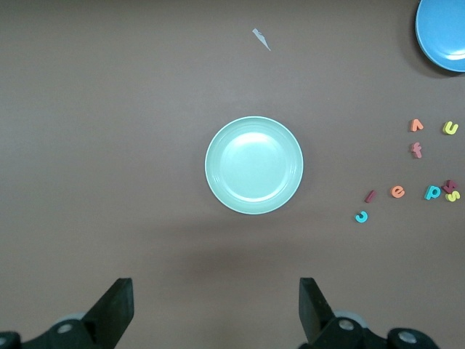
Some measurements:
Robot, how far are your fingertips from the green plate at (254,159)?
About 43.5 centimetres from the green plate at (254,159).

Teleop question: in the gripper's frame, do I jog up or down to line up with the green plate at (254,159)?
The gripper should go up.

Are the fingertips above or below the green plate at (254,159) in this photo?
In the photo, the fingertips are below the green plate at (254,159).

